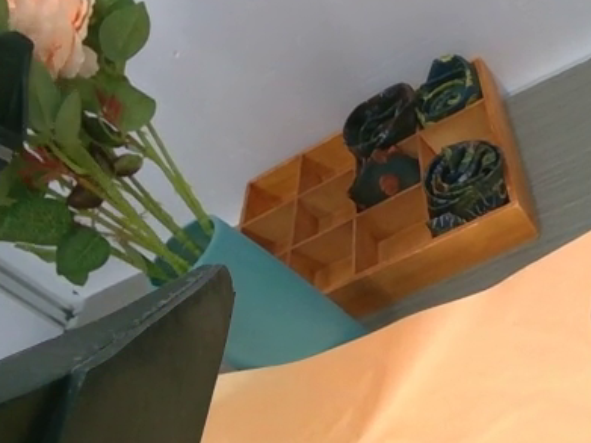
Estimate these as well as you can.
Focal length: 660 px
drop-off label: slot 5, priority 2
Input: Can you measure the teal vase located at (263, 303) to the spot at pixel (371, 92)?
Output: Around 375 millimetres.
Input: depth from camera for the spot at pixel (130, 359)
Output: Around 107 millimetres.
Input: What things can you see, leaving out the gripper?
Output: Vase, flowers, wooden organizer, rolled dark patterned cloths, peach-orange surface.
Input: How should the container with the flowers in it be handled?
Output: Grip it gently around the body and keep it upright so the flowers don't fall out.
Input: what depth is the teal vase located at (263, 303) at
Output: Around 492 millimetres.
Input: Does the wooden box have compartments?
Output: Yes, it's divided up.
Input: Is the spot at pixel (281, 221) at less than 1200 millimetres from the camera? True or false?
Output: True.
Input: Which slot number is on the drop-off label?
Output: Slot 5
